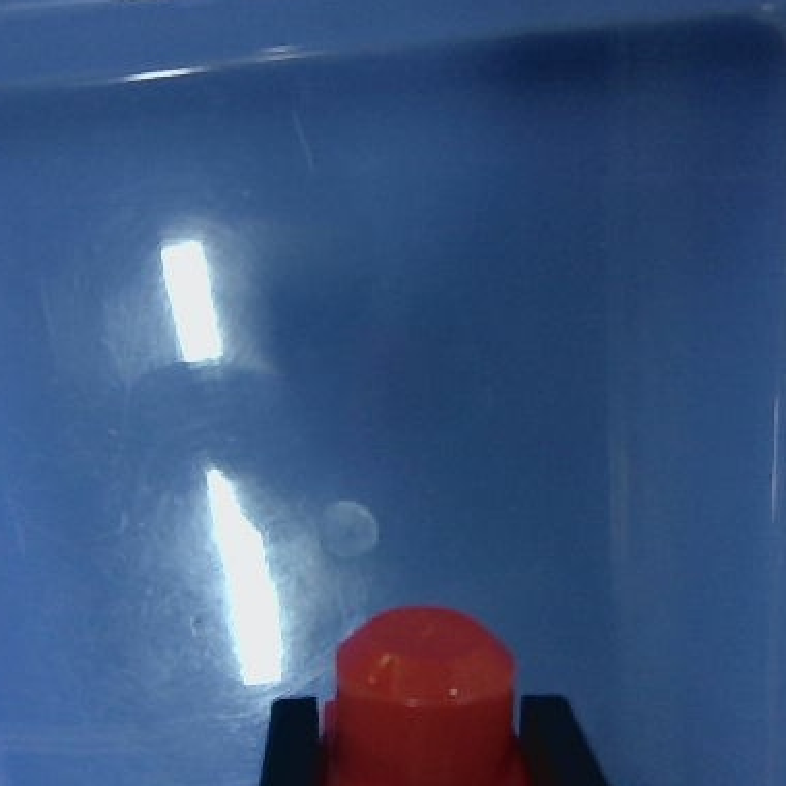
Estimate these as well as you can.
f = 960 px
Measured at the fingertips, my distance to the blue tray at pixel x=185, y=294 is 120 millimeters.
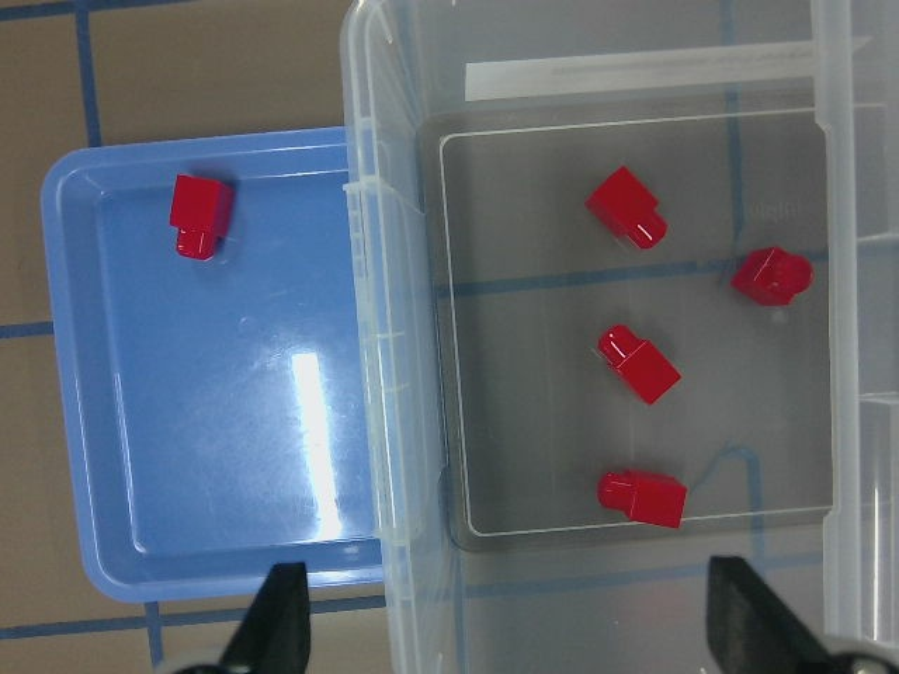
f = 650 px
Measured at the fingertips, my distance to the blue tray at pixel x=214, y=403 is 394 millimeters.
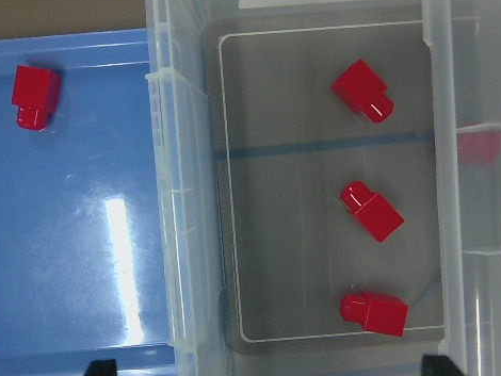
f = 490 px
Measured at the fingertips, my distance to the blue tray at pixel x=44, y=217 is 390 millimeters.
